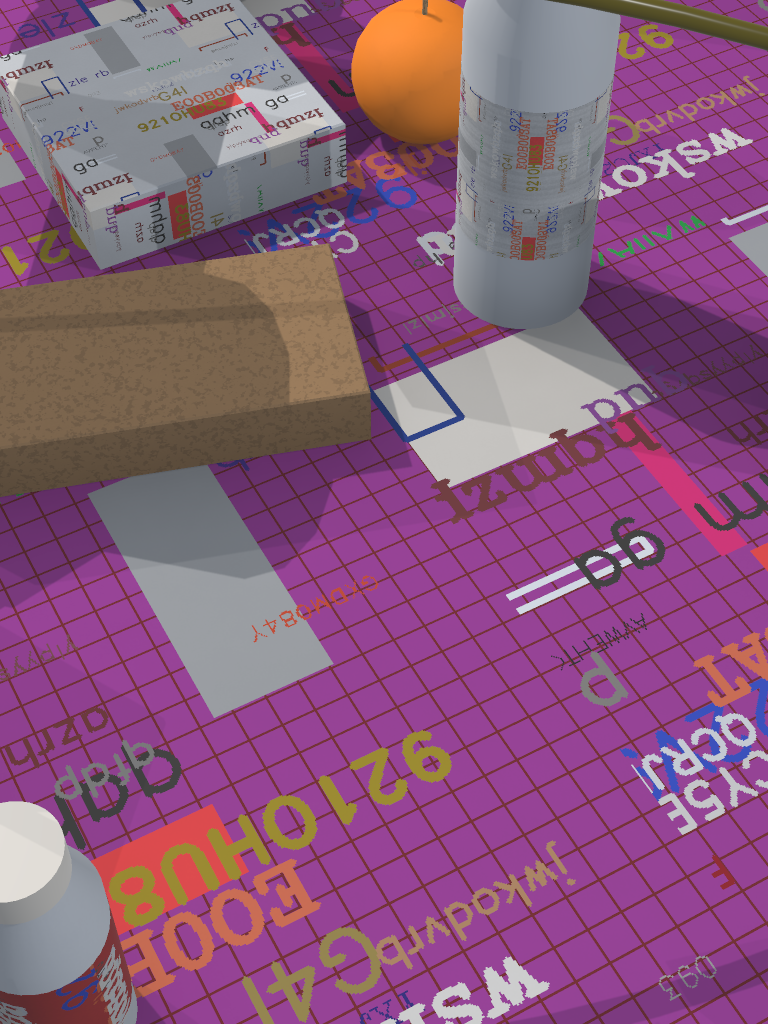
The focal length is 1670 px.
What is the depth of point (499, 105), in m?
0.638
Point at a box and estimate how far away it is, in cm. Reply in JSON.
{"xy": [169, 126], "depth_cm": 75.8}
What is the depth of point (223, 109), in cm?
76.6
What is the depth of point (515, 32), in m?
0.614
